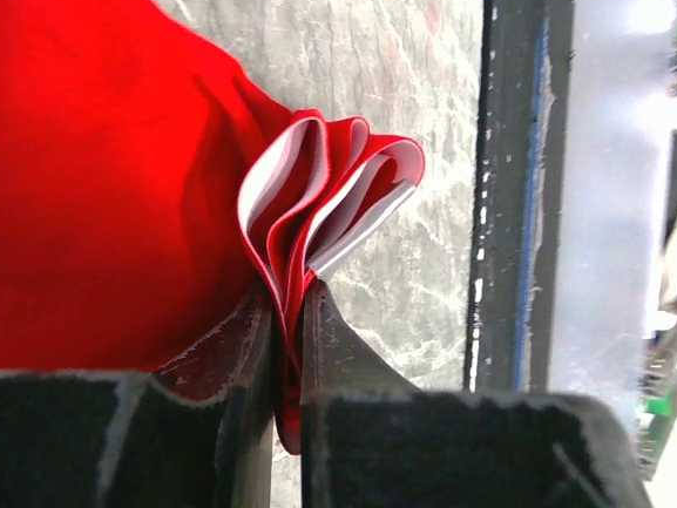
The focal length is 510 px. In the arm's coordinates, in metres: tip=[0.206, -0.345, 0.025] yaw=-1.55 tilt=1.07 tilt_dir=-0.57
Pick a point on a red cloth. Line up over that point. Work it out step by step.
Red cloth: at (46, 133)
Going straight down, the gripper lands at: (272, 284)
Offset right in the image ≈ -0.066 m
Offset up in the image ≈ 0.040 m
Image right, in the arm's axes = (cos(yaw), sin(yaw)) = (cos(-1.55), sin(-1.55)) = (0.021, -1.000)
Image up, in the arm's axes = (-sin(yaw), cos(yaw)) = (1.000, 0.021)
Move = offset right × image right + offset up × image up = -0.066 × (0.021, -1.000) + 0.040 × (1.000, 0.021) = (0.039, 0.067) m
Goal = tip + move = (0.206, -0.345) + (0.039, 0.067) = (0.245, -0.278) m
Distance to move = √(0.039² + 0.067²) = 0.078 m
Lined up to begin with (within 0.02 m)? 0.078 ≥ 0.02, so no
